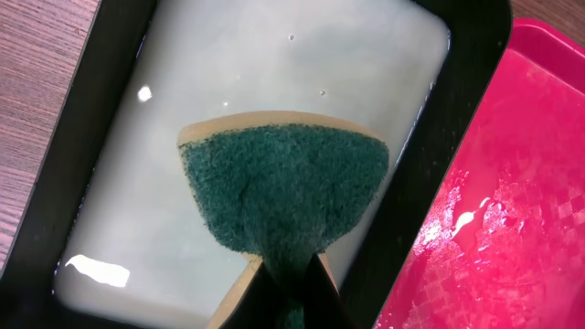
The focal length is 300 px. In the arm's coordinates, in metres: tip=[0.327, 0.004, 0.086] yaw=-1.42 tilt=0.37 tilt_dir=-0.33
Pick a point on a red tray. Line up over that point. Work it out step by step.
Red tray: pixel (492, 275)
Spot straight below the gripper: (264, 198)
Error right in the image ≈ 0.179 m
Error up in the image ≈ -0.069 m
Image right, in the arm's axes = (cos(yaw), sin(yaw)) = (cos(-1.42), sin(-1.42)) = (0.150, -0.989)
Image up, in the arm's axes = (-sin(yaw), cos(yaw)) = (0.989, 0.150)
Move = error right × image right + error up × image up = 0.179 × (0.150, -0.989) + (-0.069) × (0.989, 0.150) = (-0.041, -0.187) m
New position = tip + move = (0.327, 0.004) + (-0.041, -0.187) = (0.286, -0.183) m
Distance to move = √((-0.041)² + (-0.187)²) = 0.191 m
Lined up before the move (within 0.02 m)? 0.191 ≥ 0.02, so no
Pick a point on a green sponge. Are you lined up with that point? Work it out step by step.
Green sponge: pixel (287, 168)
Spot straight below the gripper: (264, 198)
Error right in the image ≈ -0.002 m
Error up in the image ≈ 0.034 m
Image right, in the arm's axes = (cos(yaw), sin(yaw)) = (cos(-1.42), sin(-1.42)) = (0.150, -0.989)
Image up, in the arm's axes = (-sin(yaw), cos(yaw)) = (0.989, 0.150)
Move = error right × image right + error up × image up = -0.002 × (0.150, -0.989) + 0.034 × (0.989, 0.150) = (0.033, 0.007) m
New position = tip + move = (0.327, 0.004) + (0.033, 0.007) = (0.360, 0.011) m
Distance to move = √(0.033² + 0.007²) = 0.034 m
Lined up (within 0.02 m)? 0.034 ≥ 0.02, so no
